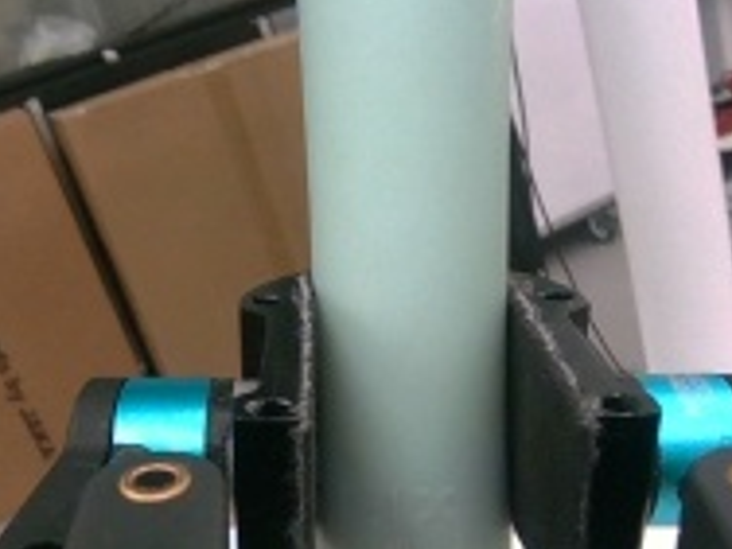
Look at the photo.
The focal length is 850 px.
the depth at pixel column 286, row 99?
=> 2.18 metres.
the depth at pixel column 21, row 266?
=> 2.06 metres.
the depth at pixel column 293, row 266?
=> 2.28 metres.
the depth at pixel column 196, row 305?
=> 2.19 metres.
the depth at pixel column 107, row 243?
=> 2.10 metres.
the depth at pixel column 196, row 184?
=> 2.13 metres.
